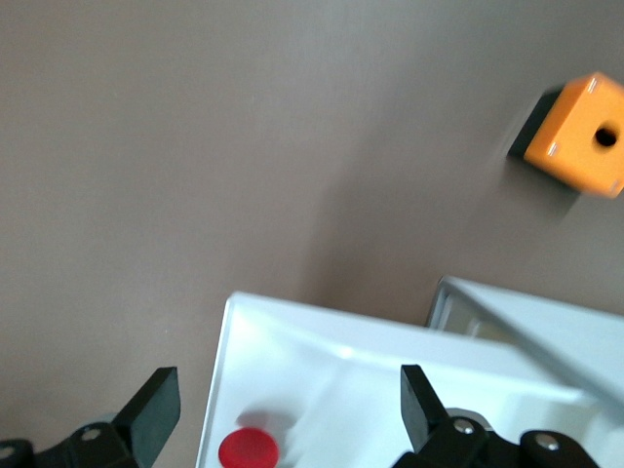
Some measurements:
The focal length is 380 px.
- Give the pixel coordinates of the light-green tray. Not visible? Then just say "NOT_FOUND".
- NOT_FOUND
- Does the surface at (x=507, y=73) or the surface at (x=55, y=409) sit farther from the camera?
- the surface at (x=55, y=409)
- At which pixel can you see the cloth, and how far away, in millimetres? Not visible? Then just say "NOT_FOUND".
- NOT_FOUND
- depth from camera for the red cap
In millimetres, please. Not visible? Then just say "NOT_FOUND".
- ~239 millimeters
